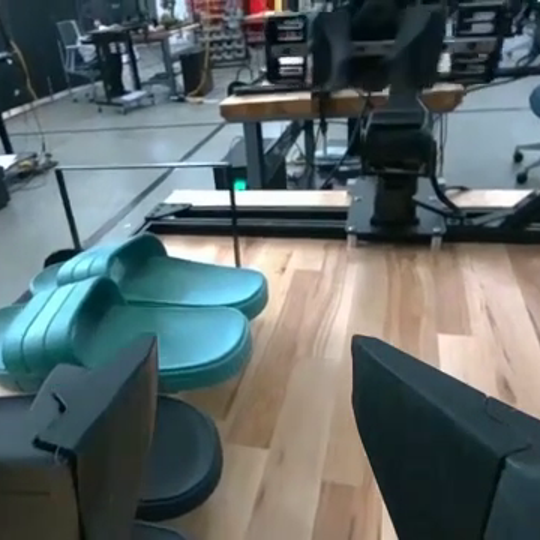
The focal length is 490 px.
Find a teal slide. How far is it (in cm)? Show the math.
Pixel: (159, 279)
Edge pixels: (66, 261), (266, 284)
Size in pixels = √((266 − 66)² + (284 − 261)²) = 201 px
Real size ≈ 21.7 cm
Depth = focal length × real size / size in pixels = 490 × 21.7 / 201 = 52.9 cm
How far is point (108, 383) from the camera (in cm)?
7.9
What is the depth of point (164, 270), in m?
0.531
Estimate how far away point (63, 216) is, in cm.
342.1
